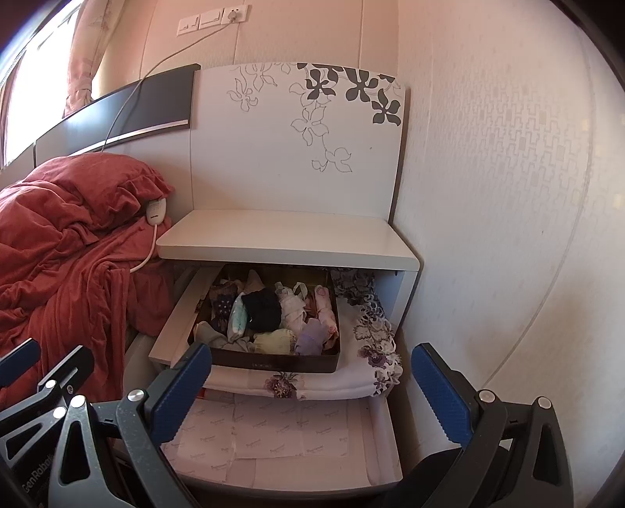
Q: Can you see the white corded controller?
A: Yep.
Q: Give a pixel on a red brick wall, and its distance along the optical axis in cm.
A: Not found.
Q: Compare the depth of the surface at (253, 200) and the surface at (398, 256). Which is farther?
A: surface at (253, 200)
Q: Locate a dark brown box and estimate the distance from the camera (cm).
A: (274, 361), 39.6 cm
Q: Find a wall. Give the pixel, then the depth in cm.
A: (508, 195), 23.1 cm
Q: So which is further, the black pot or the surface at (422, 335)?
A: No black pot in view.
